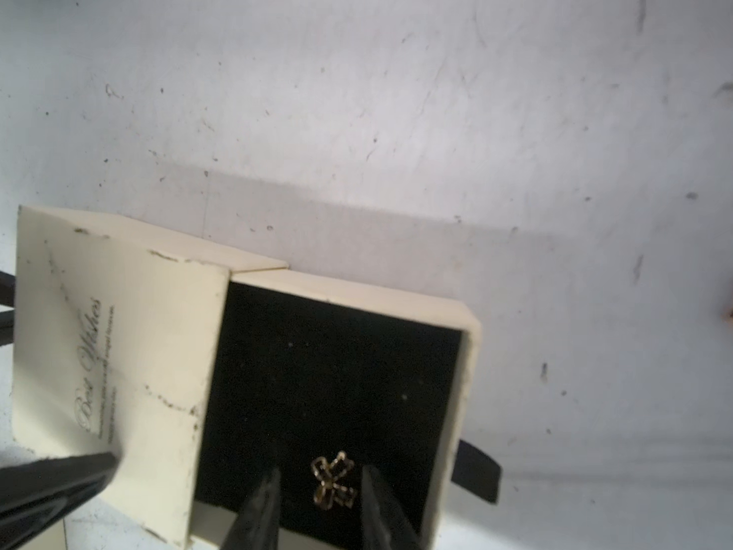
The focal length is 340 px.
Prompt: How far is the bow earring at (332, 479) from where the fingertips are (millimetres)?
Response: 4mm

